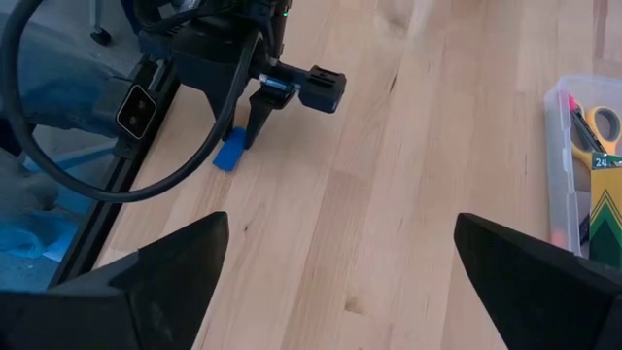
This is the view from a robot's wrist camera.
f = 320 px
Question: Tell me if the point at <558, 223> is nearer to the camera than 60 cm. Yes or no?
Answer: Yes.

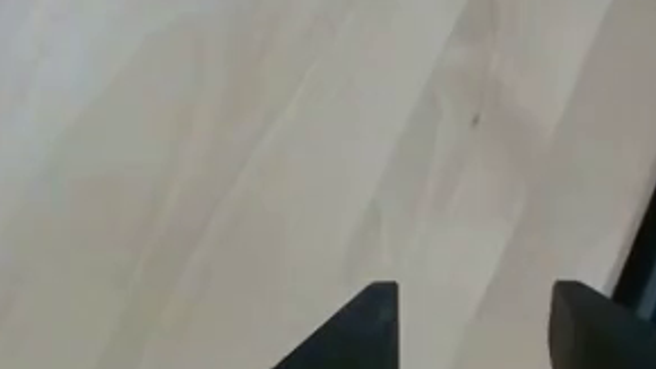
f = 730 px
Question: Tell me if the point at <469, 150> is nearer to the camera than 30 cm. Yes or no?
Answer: Yes.

